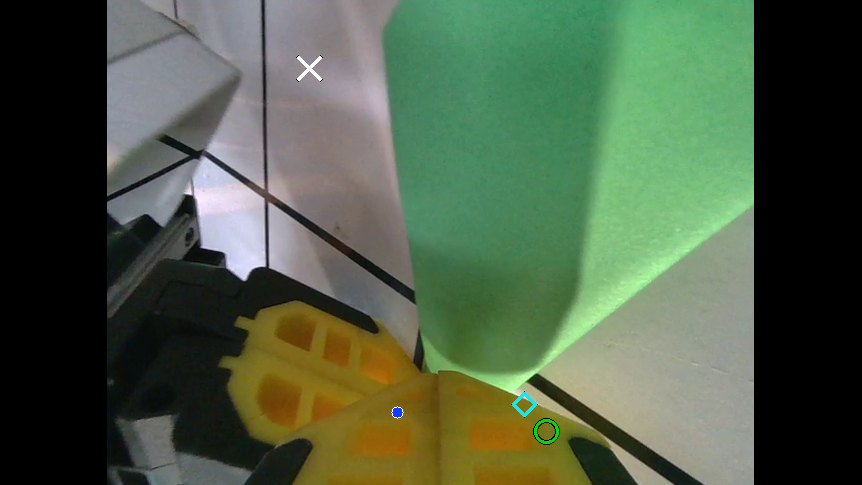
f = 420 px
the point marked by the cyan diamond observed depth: 7.3 centimeters.
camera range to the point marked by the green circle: 6.5 centimeters.
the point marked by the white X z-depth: 13.5 centimeters.
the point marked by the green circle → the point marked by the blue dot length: 2.5 centimeters.
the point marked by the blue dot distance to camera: 7.2 centimeters.
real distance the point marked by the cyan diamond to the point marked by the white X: 12.0 centimeters.
